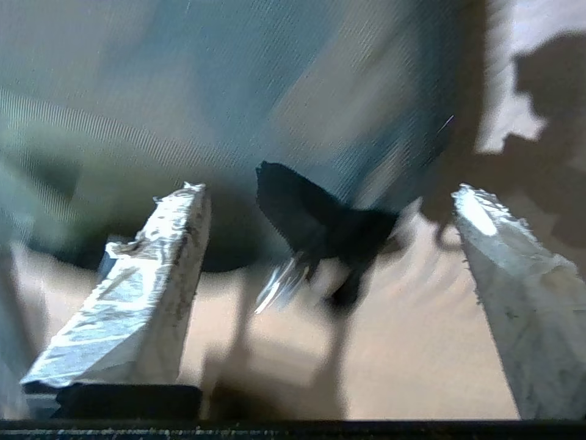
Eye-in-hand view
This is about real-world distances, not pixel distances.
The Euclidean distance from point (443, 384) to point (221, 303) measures 8.9 inches.
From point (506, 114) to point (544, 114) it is 0.9 inches.
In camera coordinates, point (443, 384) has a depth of 13.2 inches.
